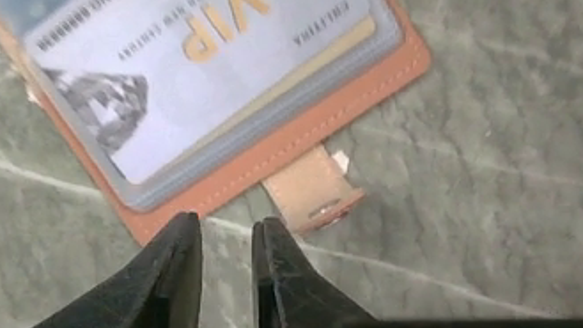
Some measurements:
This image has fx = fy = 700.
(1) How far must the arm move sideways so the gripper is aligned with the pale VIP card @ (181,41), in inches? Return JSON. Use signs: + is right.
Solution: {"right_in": -0.7}
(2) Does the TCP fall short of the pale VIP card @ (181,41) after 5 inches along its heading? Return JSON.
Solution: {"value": false}
